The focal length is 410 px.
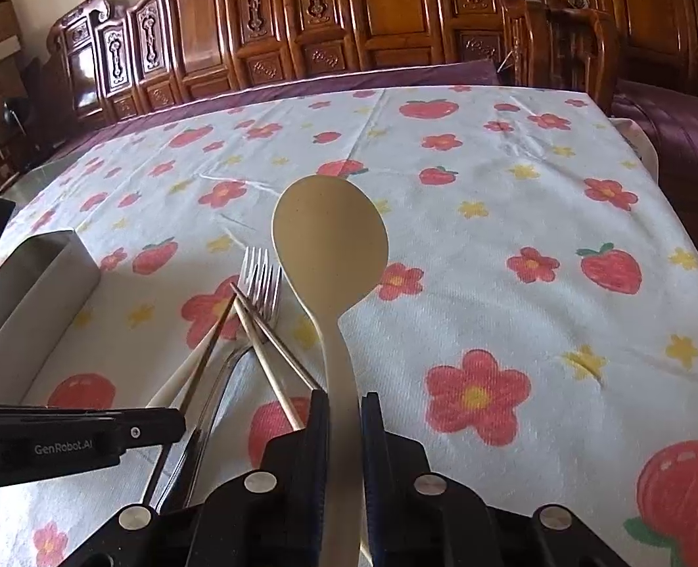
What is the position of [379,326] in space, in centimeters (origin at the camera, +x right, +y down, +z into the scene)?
(1.8, 2.6, 24.0)

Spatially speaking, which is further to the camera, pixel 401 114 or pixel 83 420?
pixel 401 114

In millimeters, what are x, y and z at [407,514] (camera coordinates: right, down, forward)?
(12, 46, 71)

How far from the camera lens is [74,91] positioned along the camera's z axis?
1.449m

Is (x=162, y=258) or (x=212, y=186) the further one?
(x=212, y=186)

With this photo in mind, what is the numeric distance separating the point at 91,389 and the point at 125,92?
163.8 centimetres

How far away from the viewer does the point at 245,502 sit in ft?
0.225

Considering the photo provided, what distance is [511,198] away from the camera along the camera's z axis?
0.314 meters

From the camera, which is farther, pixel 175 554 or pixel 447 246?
pixel 447 246

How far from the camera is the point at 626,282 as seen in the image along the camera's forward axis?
22.8cm

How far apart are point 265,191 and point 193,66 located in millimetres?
1230

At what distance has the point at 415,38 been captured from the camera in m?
1.042

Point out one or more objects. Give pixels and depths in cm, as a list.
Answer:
- cream spoon (330, 249): 16.3 cm
- flowered tablecloth (510, 230): 28.4 cm

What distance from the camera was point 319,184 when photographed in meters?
0.171

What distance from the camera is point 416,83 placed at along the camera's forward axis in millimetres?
927

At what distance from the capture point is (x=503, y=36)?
96.2cm

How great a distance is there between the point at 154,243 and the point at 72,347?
0.436ft

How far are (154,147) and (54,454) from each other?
25.21 inches
